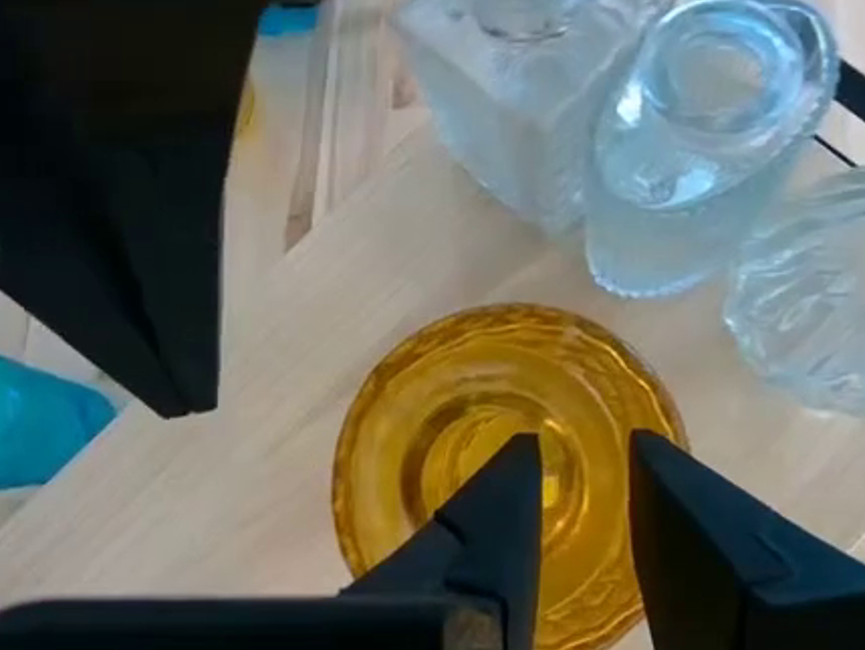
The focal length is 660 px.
offset fingertips→the yellow vase at (448, 412), gripper frame, all three axes
Answer: 2.4 centimeters left / 0.1 centimeters up / 1.4 centimeters forward.
